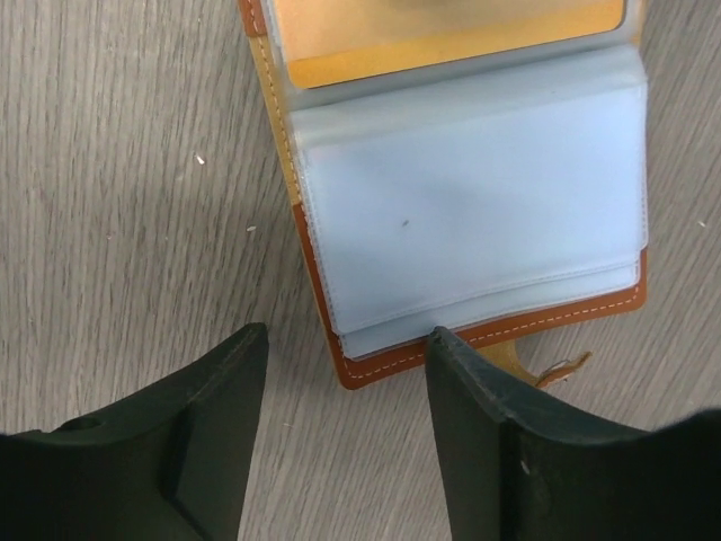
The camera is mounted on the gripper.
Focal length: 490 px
is the camera less than 9 cm away from the open card holder at (466,203)
[1] Yes
[2] No
Answer: [2] No
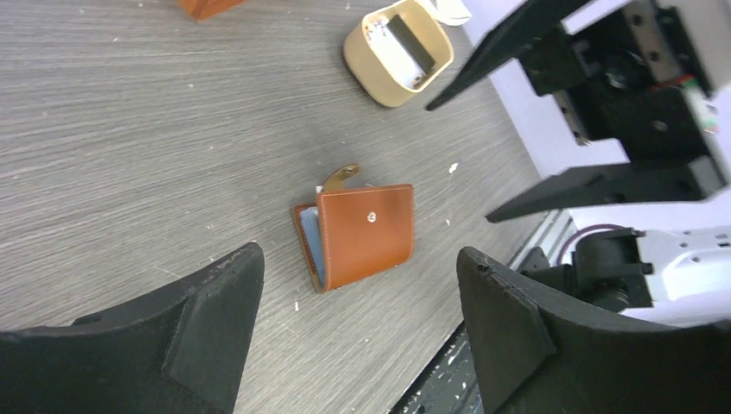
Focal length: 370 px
is the camera less than 20 cm away from the beige oval tray at (398,53)
[1] Yes
[2] No
Answer: [2] No
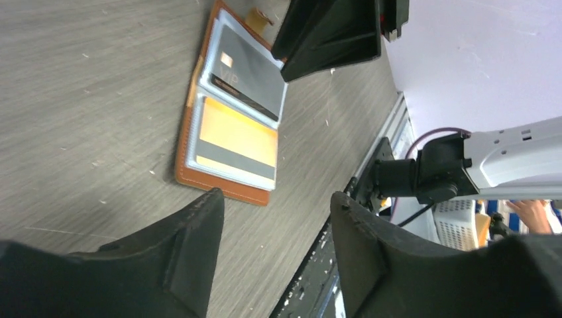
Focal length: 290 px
is the camera less than 40 cm away from the point at (221,301)
[1] No
[2] Yes
Answer: [2] Yes
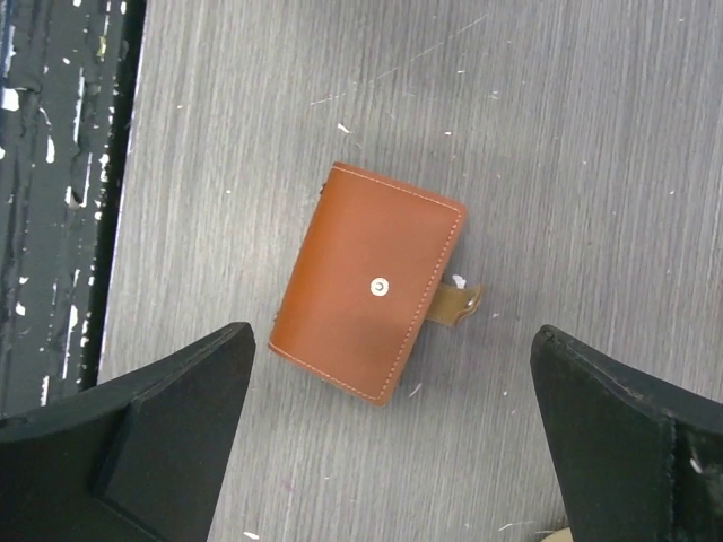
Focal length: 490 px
is the camera less than 10 cm away from the point at (639,422)
[1] Yes
[2] No
Answer: [1] Yes
